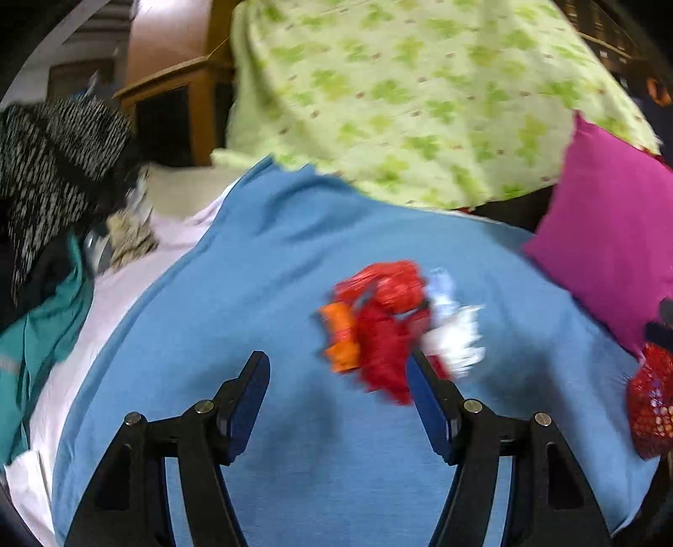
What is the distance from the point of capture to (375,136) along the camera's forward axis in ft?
2.378

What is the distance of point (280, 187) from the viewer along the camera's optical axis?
49.3 centimetres

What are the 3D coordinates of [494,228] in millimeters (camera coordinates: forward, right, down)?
(599, 435, -167)

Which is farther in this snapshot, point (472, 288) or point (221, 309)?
point (472, 288)

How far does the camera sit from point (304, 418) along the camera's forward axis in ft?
0.678

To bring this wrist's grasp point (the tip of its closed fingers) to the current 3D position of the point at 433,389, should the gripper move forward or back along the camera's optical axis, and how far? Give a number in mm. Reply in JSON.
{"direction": "back", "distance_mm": 48}

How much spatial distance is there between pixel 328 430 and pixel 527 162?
83.0cm

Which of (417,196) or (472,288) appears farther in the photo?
(417,196)

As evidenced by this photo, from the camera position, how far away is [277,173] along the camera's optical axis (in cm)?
51.4

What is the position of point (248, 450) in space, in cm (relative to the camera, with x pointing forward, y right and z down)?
(17.7, -7.3, 13.5)

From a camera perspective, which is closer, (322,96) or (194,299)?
(194,299)

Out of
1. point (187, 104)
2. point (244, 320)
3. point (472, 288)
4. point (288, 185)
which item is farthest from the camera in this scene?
point (187, 104)

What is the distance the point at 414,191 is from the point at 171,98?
0.890 m

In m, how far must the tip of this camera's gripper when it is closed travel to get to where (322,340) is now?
0.150

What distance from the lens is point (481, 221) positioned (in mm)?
629

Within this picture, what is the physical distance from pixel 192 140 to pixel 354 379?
89.4 cm

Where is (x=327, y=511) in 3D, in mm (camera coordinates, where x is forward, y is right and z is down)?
(141, -7, 167)

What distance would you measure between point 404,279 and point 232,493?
276 millimetres

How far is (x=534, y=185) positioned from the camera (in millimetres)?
553

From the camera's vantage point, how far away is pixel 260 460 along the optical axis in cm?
17.2

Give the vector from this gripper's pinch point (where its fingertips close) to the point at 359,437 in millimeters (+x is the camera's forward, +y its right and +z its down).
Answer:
(63, 21, 91)

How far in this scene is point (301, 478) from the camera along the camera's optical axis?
0.162 m

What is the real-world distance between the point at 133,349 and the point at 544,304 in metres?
0.611

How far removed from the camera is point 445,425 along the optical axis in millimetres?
67

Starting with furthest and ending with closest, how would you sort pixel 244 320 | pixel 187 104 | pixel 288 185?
pixel 187 104
pixel 288 185
pixel 244 320

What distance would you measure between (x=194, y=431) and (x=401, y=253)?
417mm

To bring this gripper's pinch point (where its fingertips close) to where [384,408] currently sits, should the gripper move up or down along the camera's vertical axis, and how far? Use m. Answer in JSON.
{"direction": "down", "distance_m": 0.075}
